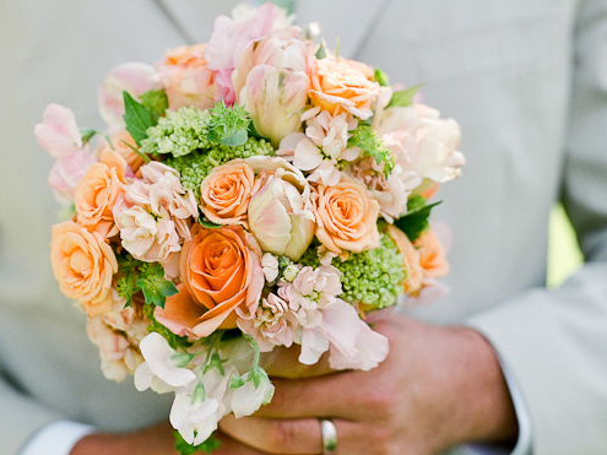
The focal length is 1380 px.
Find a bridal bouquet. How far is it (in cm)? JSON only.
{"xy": [245, 214], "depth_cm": 67.2}
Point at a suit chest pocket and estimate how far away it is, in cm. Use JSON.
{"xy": [494, 47], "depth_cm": 86.0}
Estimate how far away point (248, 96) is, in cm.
68.3
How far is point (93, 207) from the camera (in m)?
0.69
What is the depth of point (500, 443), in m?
0.87
